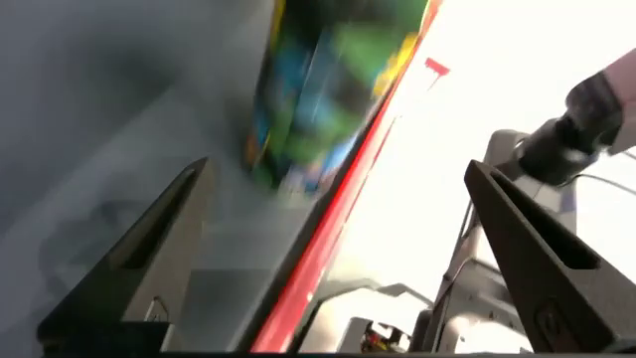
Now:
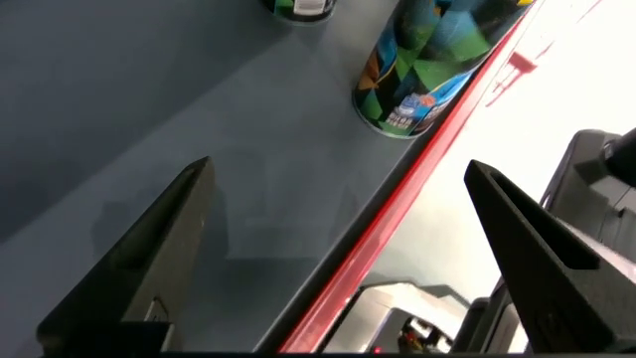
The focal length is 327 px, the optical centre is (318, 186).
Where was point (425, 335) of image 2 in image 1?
[387, 336]
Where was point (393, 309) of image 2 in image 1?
[352, 318]
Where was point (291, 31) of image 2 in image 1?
[167, 88]
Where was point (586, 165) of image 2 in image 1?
[503, 166]
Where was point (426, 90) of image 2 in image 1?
[310, 161]
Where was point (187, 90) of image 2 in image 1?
[33, 185]
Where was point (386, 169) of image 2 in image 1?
[286, 241]
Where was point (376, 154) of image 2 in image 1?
[274, 225]
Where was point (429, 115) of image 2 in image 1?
[324, 177]
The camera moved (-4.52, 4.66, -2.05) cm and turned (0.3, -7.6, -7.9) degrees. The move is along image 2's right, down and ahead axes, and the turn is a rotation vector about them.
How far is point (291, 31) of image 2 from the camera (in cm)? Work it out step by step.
In image 1: (167, 88)
Lens distortion: small
Corrected for the turn = (167, 88) rotated by (-0.3, 7.6, 7.9) degrees = (231, 78)
Disparity in x = 231 - 291 = -60 px
Pixels from centre = 231 - 318 = -87 px
Depth = (focal length * move right - pixels from centre * move ahead) / disparity = (327 * (-4.52) - (-87) * (-2.05)) / (-60) = (-1478.04 - 178.35) / (-60) = -1656.39 / (-60) = 27.6 cm
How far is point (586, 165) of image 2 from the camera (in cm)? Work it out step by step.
In image 1: (503, 166)
Lens distortion: small
Corrected for the turn = (503, 166) rotated by (-0.3, 7.6, 7.9) degrees = (566, 197)
Disparity in y = 197 - 165 = 32 px
Pixels from centre = 197 - 186 = 11 px
Depth = (focal length * move down - pixels from centre * move ahead) / disparity = (327 * 4.66 - 11 * (-2.05)) / 32 = (1523.82 - (-22.55)) / 32 = 1546.37 / 32 = 48.3 cm
